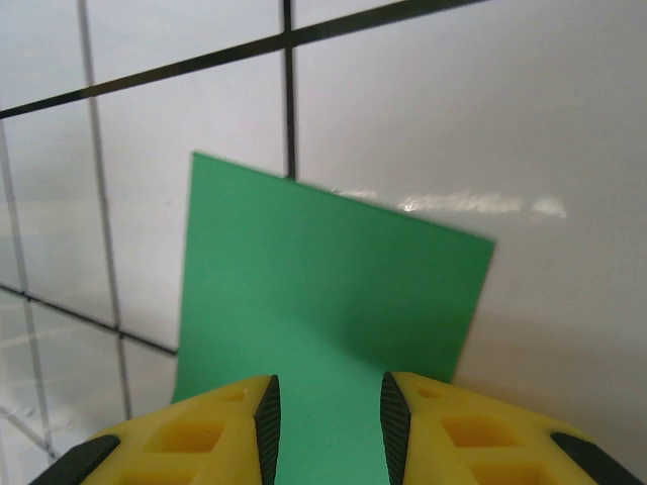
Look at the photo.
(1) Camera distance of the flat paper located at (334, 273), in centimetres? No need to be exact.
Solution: approximately 10 cm
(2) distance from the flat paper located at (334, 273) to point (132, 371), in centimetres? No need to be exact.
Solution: approximately 12 cm
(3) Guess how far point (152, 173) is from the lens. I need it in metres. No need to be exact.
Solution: approximately 0.14 m
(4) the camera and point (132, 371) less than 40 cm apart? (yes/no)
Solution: yes
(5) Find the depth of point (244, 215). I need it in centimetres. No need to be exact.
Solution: approximately 12 cm
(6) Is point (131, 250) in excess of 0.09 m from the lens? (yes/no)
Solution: yes
